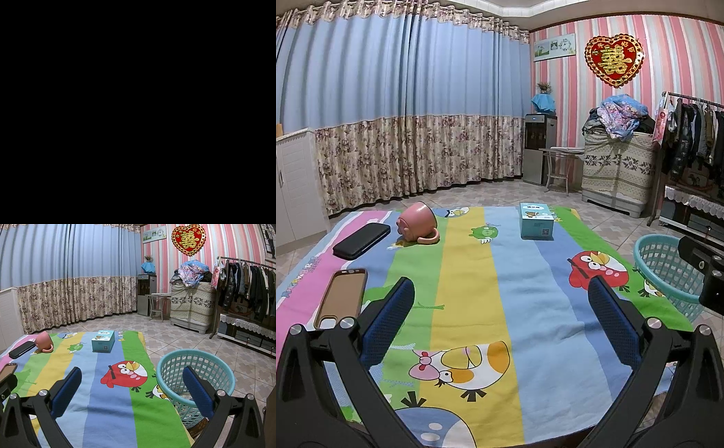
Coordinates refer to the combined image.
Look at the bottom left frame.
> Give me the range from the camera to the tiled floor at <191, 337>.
70.6 in, roughly.
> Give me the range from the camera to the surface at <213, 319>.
75.7 in, roughly.
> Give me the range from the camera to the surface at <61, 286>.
74.9 in, roughly.
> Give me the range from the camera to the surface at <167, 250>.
91.6 in, roughly.
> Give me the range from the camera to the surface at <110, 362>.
15.2 in, roughly.
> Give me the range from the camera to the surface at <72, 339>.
20.6 in, roughly.
